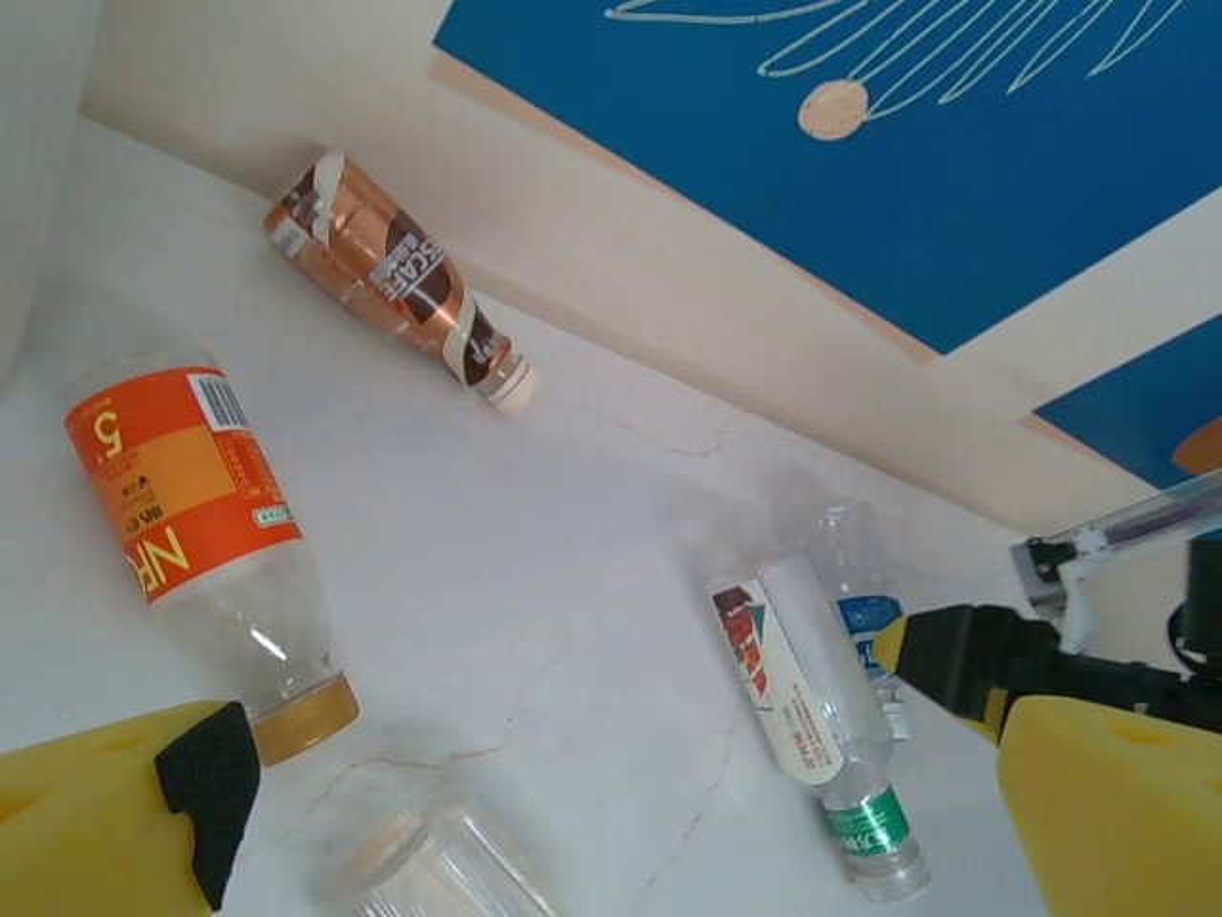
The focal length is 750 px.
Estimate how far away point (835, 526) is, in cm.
51.4
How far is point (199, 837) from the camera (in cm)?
8.3
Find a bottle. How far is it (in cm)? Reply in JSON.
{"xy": [159, 430], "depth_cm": 26.7}
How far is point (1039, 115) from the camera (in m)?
0.400
